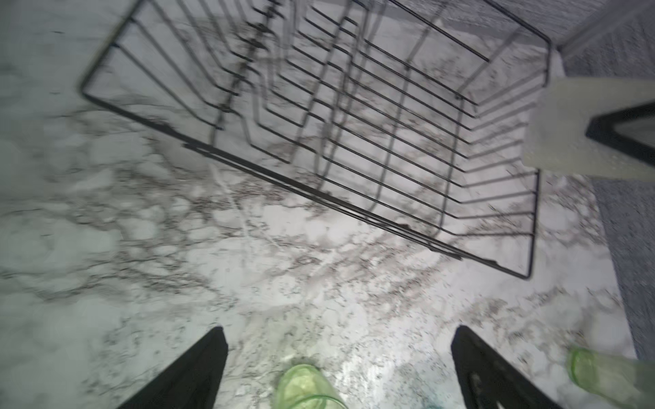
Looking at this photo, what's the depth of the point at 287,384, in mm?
265mm
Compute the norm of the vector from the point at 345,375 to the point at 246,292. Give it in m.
0.161m
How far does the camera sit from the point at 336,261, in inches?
12.4in
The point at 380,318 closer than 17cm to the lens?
no
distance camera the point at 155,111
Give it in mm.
285mm
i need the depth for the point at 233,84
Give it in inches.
12.5in
